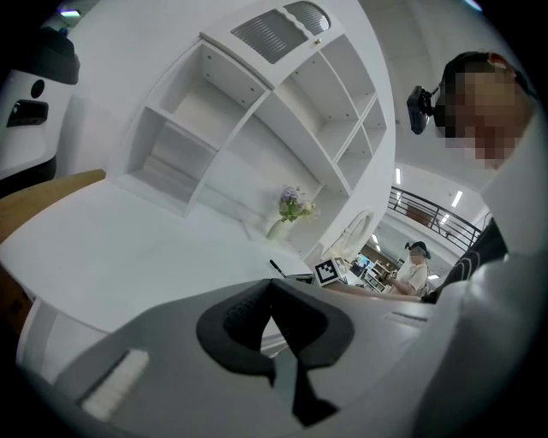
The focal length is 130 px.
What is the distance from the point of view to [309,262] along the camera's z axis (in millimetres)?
1150

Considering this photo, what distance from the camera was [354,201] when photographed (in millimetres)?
1214

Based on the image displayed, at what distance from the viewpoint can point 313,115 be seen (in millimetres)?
638

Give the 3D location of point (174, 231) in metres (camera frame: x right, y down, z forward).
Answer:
(-0.258, 0.038, 0.295)

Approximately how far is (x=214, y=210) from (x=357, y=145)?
37.07 inches

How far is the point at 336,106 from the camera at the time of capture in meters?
0.522

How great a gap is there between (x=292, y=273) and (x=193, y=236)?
16.67 inches

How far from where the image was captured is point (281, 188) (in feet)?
2.544

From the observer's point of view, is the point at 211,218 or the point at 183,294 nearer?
the point at 183,294

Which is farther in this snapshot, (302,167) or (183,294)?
(302,167)

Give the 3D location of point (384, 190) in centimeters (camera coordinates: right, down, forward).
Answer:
(164.3, -39.0, 151.6)

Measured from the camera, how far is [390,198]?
141.03 inches

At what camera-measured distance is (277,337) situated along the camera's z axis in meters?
0.213

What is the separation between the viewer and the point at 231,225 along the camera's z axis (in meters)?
0.595

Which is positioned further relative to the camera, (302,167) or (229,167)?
(302,167)

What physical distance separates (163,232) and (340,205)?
859 millimetres

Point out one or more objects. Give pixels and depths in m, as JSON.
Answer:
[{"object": "pen", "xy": [276, 268], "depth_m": 0.491}]

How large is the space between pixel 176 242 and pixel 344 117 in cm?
93.0
